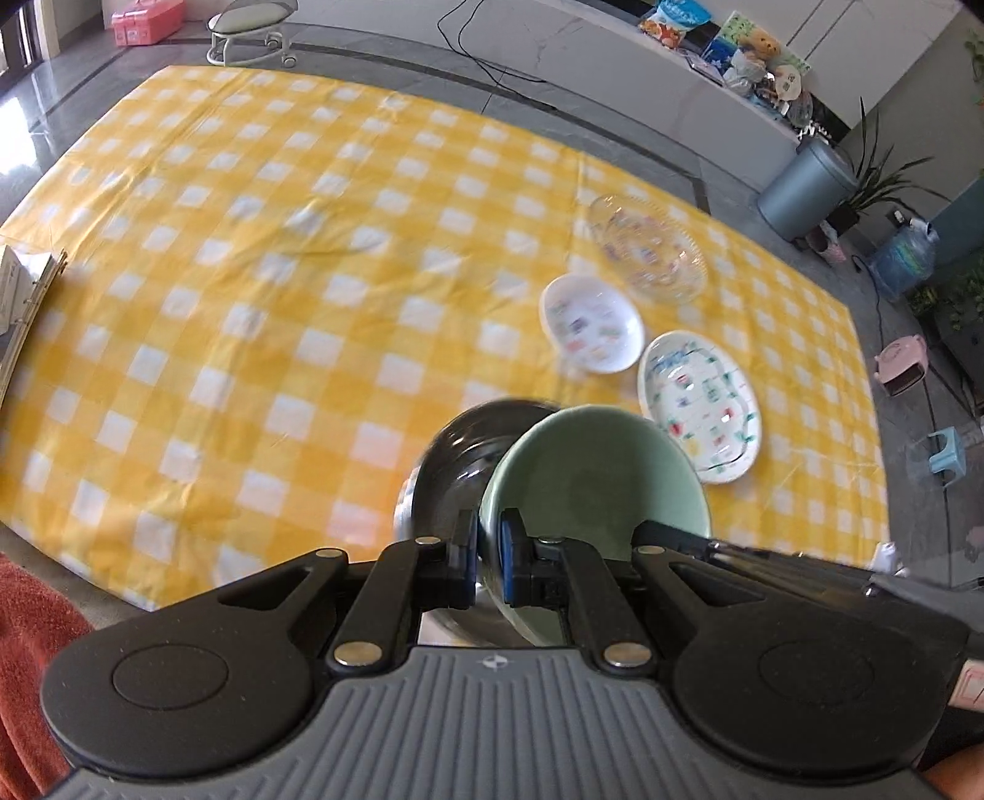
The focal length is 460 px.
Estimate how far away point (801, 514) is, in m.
0.398
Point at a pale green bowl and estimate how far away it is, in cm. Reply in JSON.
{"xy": [592, 471], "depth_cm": 19.3}
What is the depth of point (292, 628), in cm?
6.4
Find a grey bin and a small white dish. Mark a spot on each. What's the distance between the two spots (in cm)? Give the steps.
Grey bin: pixel (818, 179), depth ~ 117.9 cm
Small white dish: pixel (589, 320), depth ~ 39.6 cm
Gap across the image ~ 131.2 cm
Depth gap = 117.9 - 39.6 = 78.3 cm
Distance = sqrt(gap across the image**2 + depth gap**2) = sqrt(131.2**2 + 78.3**2) = 152.8 cm
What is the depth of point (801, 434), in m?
0.442
